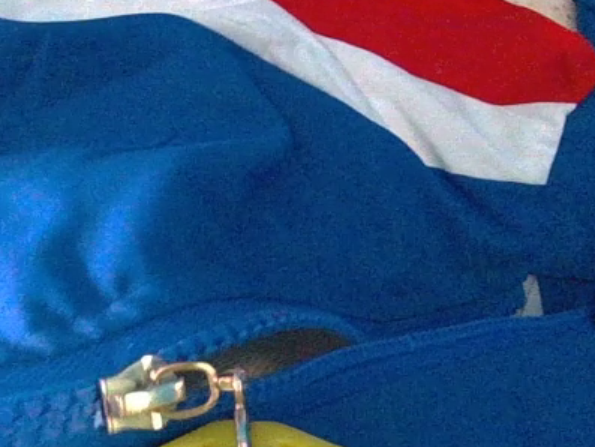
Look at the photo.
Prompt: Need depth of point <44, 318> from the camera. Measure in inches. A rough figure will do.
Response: 5 inches.

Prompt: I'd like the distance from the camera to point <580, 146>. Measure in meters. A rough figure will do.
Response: 0.25 meters.

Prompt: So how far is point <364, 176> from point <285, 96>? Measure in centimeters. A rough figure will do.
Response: 4 centimeters.

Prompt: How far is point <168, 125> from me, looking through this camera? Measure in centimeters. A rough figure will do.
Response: 18 centimeters.

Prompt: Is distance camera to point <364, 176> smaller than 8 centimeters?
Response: Nope.

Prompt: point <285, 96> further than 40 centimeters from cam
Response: Nope.

